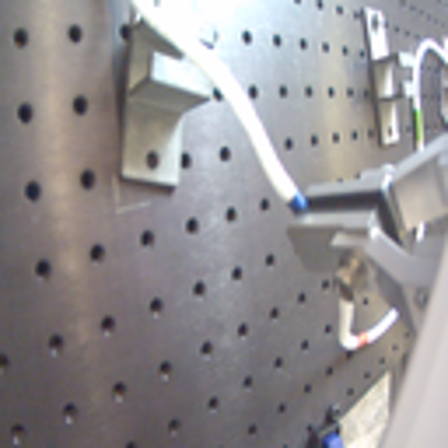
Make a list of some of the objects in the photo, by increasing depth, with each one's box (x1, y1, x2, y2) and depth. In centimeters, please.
1. gray metal bracket: [122, 21, 214, 186]; 14.0 cm
2. gray metal bracket: [364, 7, 413, 147]; 28.0 cm

